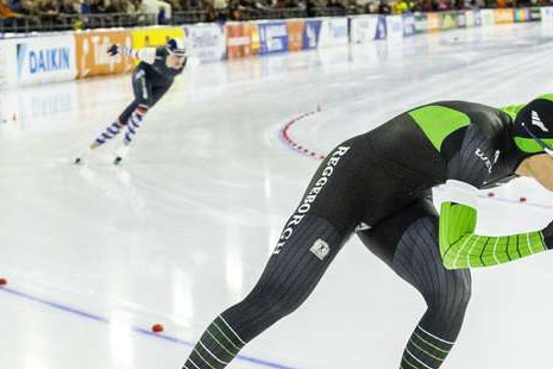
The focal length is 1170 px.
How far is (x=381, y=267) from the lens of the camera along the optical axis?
6317 millimetres

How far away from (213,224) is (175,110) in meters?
8.38

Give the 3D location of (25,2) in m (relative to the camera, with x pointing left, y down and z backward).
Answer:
(4.59, -3.32, -21.64)

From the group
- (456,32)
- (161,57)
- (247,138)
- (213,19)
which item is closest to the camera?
(161,57)

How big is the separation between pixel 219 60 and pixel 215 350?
2465 centimetres

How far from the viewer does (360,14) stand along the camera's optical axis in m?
41.1

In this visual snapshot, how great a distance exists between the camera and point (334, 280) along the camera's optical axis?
6036mm

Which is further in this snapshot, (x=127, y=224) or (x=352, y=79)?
(x=352, y=79)

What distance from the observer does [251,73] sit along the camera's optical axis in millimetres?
23057

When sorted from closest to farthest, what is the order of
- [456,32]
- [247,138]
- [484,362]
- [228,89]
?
[484,362]
[247,138]
[228,89]
[456,32]

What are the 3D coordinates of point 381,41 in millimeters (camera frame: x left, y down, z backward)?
(-3362, -4599, -37650)

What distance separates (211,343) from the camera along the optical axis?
3300 millimetres

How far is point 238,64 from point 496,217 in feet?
60.4

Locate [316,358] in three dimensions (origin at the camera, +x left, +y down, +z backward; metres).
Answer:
(-0.16, 0.69, -4.65)

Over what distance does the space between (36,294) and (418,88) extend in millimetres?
13798

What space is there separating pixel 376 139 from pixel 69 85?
1741cm

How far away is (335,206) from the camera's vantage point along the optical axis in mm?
3336

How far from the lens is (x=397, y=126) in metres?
3.37

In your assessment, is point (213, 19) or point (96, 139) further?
point (213, 19)

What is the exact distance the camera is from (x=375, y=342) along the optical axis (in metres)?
4.90

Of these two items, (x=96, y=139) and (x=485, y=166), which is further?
(x=96, y=139)

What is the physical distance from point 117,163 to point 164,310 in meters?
5.18

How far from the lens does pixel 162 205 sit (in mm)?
8408
